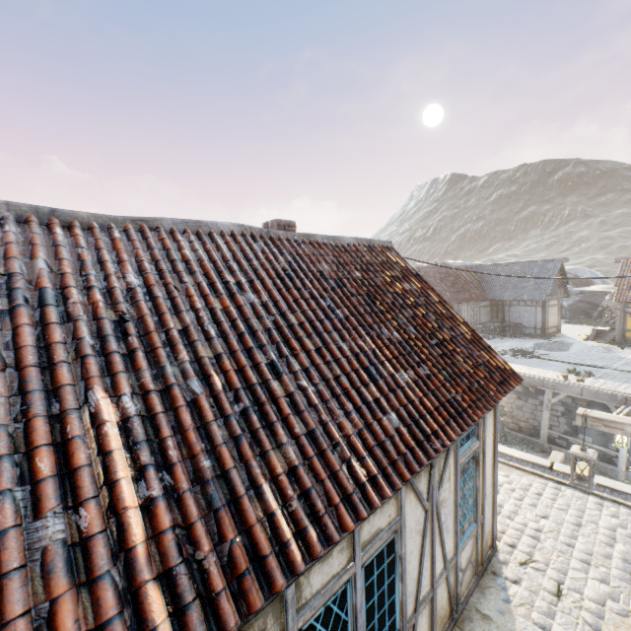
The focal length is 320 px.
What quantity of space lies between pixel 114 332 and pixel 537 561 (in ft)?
25.2

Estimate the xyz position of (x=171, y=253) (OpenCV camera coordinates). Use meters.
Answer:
(-1.85, -0.79, 4.03)

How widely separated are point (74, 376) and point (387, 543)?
3432 millimetres

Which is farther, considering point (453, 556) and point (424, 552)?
point (453, 556)

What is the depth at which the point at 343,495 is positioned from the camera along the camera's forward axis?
2.91 meters

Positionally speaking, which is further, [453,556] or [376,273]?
[376,273]

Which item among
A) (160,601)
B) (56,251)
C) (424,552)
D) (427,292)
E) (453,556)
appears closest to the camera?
(160,601)

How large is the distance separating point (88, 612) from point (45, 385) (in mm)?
1526

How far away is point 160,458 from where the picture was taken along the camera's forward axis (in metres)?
2.44

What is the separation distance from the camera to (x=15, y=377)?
2.37m

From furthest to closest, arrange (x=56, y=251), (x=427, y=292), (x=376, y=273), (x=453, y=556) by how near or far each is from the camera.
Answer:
(x=427, y=292) > (x=376, y=273) > (x=453, y=556) > (x=56, y=251)

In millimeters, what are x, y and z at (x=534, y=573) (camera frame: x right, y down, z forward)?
(3745, 4402, 5387)

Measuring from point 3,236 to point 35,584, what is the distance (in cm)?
307

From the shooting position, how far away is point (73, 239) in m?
3.52

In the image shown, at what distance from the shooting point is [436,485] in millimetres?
4020

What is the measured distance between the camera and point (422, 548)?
386 centimetres

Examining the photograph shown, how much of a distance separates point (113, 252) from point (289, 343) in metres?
2.31

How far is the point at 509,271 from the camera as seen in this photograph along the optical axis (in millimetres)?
27422

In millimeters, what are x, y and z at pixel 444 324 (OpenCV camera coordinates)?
(2578, 188, 6320)

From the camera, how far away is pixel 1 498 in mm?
1871

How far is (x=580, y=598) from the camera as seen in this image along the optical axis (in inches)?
194

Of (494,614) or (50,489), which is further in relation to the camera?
(494,614)

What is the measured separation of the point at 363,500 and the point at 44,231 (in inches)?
171
